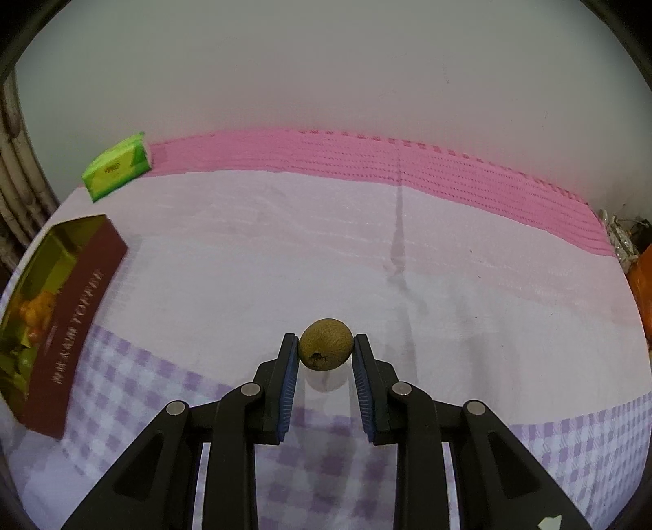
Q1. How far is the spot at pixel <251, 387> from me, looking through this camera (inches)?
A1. 3.1 in

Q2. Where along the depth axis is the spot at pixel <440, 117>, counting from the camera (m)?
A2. 0.316 m

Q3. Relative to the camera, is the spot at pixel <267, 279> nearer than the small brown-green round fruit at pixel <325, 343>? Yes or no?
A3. No

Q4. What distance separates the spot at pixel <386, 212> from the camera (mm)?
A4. 244 mm

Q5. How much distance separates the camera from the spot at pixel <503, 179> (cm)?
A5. 30.9 cm

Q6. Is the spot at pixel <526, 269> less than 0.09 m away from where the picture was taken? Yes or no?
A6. No

